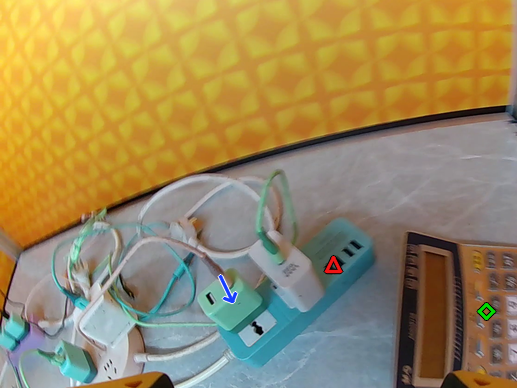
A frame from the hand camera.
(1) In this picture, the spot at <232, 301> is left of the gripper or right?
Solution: left
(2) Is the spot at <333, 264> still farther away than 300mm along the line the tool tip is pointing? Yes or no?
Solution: No
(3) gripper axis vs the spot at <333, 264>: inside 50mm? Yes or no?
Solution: No
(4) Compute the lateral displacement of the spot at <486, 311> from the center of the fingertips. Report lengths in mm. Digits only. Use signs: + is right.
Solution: 150
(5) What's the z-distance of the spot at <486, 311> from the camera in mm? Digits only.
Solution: 213
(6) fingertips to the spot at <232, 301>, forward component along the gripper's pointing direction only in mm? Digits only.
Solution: 120
